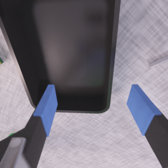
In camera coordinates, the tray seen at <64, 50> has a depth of 18.6 centimetres.
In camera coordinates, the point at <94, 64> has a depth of 19.5 centimetres.
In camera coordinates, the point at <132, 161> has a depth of 36.1 centimetres.
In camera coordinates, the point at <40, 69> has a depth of 21.0 centimetres.
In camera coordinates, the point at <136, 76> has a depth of 20.2 centimetres.
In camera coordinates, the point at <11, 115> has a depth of 29.5 centimetres.
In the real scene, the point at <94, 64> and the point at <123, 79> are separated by 6.6 centimetres, point to point.
